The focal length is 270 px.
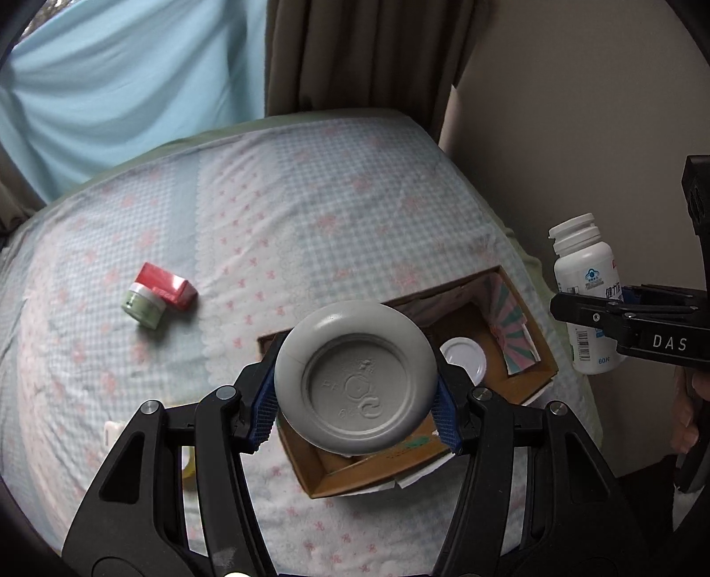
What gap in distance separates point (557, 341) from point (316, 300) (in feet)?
1.358

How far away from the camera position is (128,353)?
1.002 feet

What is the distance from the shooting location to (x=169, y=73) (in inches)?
20.93

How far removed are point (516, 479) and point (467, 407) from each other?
37.2cm

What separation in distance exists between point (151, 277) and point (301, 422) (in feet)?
1.307

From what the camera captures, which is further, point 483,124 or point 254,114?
point 254,114

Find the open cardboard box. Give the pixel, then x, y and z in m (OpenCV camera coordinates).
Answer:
(538, 350), at (0.233, 0.100, 0.278)

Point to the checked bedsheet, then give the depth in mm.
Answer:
(311,199), 483 mm

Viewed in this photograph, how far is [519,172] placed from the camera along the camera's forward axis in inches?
23.25

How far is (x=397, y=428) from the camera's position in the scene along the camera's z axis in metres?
0.073

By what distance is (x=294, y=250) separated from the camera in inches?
16.79

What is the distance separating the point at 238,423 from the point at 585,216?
0.211m

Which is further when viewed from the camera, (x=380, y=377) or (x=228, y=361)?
(x=228, y=361)

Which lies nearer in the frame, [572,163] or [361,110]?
[572,163]

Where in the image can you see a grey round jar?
(356, 377)

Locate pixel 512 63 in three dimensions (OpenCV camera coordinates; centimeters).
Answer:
(39.9, -52.6, 45.0)

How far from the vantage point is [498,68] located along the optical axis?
0.498 m

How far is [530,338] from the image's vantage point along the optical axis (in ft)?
0.947

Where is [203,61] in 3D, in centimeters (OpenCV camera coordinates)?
(-47.0, -65.3, 56.1)

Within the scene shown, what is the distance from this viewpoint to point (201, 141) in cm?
55.1

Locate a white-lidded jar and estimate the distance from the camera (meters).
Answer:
(464, 359), 0.305 meters

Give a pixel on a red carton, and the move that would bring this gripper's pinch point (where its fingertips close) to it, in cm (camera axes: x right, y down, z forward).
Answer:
(166,286), offset (-27.8, -1.2, 20.3)
